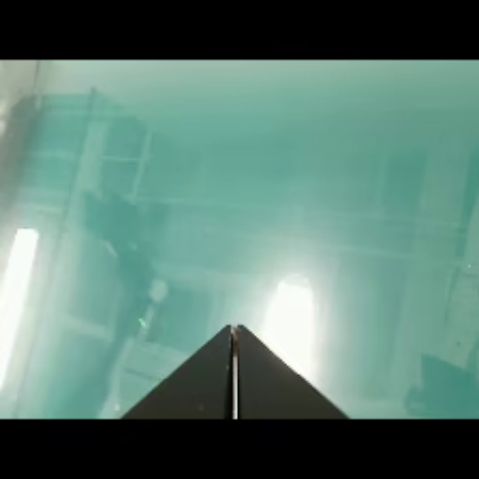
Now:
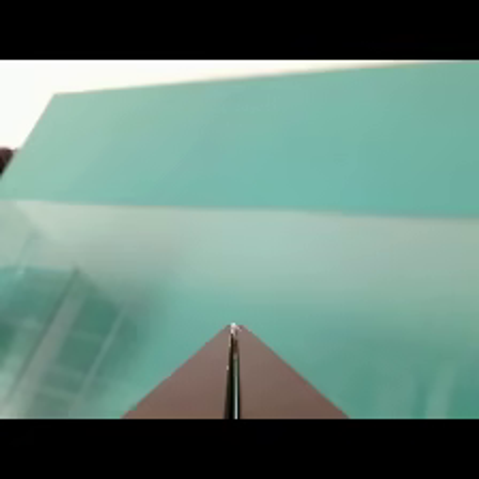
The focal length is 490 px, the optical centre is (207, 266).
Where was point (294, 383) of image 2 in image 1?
on the gripper
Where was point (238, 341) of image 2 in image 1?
on the gripper
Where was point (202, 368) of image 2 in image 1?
on the gripper
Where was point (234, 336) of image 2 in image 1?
on the gripper
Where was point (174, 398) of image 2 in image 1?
on the gripper
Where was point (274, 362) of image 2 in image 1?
on the gripper
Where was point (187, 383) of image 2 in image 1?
on the gripper
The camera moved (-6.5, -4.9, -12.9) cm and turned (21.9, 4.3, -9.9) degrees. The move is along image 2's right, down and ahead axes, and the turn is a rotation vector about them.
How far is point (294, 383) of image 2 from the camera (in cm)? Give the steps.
In image 1: it moves with the camera, so can't triangulate
Estimated depth ~ 12.0 cm
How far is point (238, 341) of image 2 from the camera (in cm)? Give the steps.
In image 1: it moves with the camera, so can't triangulate
Estimated depth ~ 15.1 cm
